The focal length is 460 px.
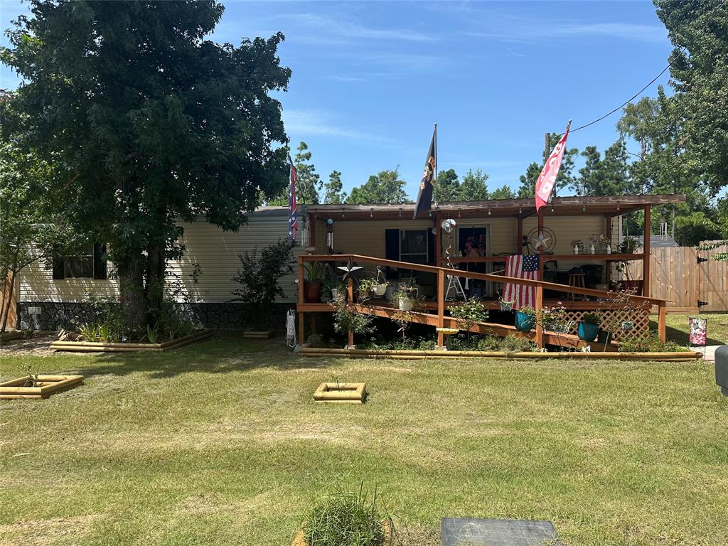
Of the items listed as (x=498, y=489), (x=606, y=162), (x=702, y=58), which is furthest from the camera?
(x=606, y=162)

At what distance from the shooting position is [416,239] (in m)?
11.9

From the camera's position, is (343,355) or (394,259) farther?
(394,259)

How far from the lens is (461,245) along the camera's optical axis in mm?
11906

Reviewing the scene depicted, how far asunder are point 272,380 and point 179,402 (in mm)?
1323

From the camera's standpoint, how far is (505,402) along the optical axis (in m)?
5.18

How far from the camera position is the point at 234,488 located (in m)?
3.18

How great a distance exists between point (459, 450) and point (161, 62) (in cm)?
914

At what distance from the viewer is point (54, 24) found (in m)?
7.43

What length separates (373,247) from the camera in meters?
12.0

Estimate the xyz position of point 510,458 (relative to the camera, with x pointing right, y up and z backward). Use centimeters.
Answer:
(117, -147, -363)

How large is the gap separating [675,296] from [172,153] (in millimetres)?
14050

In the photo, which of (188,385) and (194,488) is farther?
(188,385)

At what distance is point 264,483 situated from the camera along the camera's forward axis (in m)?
3.25

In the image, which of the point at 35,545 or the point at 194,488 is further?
the point at 194,488

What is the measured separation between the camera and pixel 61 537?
264 centimetres

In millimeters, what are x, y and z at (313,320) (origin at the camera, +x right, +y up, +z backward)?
(-1044, -1000, -9500)

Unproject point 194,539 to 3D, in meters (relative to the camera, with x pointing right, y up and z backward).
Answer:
(-0.96, -1.51, -2.58)

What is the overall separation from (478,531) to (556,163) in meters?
7.00

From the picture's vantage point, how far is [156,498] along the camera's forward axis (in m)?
3.06

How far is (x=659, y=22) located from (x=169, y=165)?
66.2 feet

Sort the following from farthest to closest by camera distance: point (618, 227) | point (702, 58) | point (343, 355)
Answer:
point (702, 58) > point (618, 227) > point (343, 355)

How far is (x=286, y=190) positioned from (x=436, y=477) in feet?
29.6
